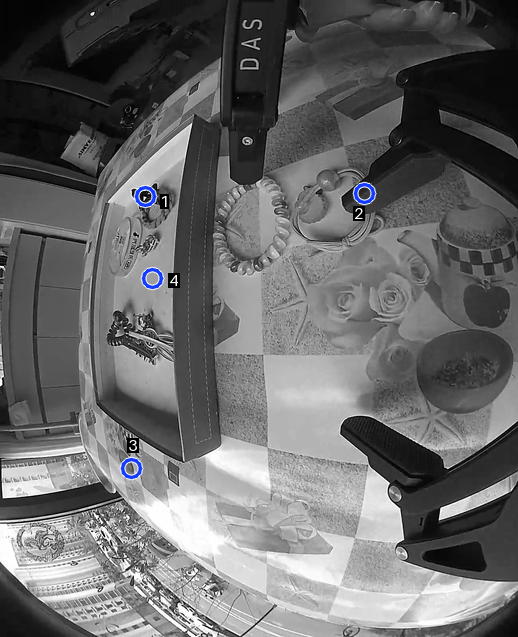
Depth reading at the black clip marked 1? I'd say 21.5 centimetres.
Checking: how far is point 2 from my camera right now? 8.8 centimetres.
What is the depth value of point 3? About 25.1 centimetres.
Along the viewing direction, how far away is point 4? Around 22.1 centimetres.
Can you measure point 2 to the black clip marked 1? 22.8 centimetres or so.
